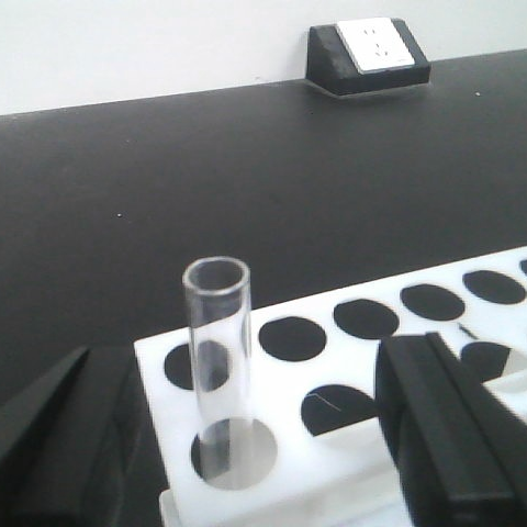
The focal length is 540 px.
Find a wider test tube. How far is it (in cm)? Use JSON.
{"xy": [216, 282], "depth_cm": 13.5}
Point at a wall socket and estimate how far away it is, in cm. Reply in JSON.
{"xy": [372, 41], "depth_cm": 72.8}
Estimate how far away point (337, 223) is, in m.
0.437
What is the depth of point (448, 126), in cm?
61.8
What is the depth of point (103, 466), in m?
0.085
